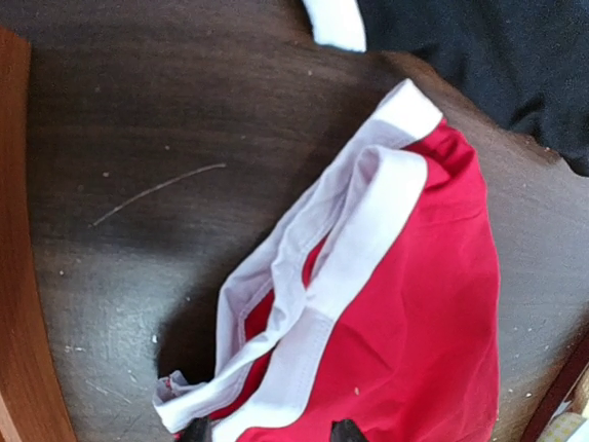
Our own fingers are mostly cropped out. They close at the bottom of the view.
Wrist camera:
Input: Tell me which way, left or right, the TCP should go for the black garment at pixel [486, 62]. Reply in plain English.
Output: Right, judging by the image.
Input: If the end effector travels 10cm straight along where it's pointed, does it stop short of the black garment at pixel [486, 62]? True or false?
Output: false
